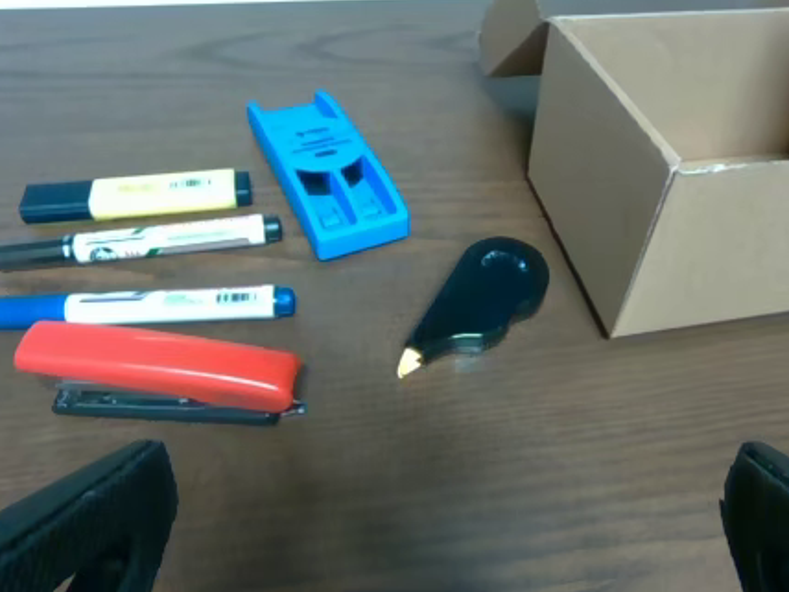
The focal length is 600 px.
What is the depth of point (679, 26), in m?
0.326
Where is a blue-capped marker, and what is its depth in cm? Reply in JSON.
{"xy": [266, 301], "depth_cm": 27.9}
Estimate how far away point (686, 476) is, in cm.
24.4
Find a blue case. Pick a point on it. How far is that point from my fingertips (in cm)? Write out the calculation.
Where the fingertips would meet: at (440, 475), depth ≈ 9.5 cm
Blue case: at (332, 176), depth ≈ 33.3 cm
Ahead = object depth - fingertip depth = 33.3 - 9.5 = 23.8 cm
Right of the fingertips ≈ -6.2 cm
Down from the fingertips ≈ -8.2 cm
Total distance = sqrt(ahead^2 + right^2 + down^2) = sqrt(23.8^2 + (-6.2)^2 + (-8.2)^2) = 25.9 cm
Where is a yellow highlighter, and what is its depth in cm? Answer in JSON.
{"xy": [111, 198], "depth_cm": 32.0}
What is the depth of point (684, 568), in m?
0.218
